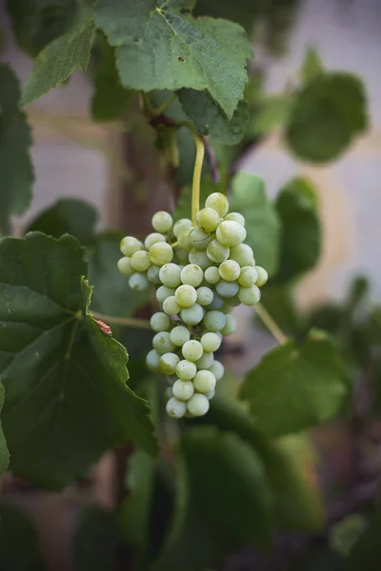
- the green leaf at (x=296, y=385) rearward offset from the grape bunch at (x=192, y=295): 12.2 cm
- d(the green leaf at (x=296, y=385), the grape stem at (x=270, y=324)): 5.2 cm
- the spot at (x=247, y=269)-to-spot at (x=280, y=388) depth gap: 11.5 cm
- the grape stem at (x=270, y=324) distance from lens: 56.0 cm
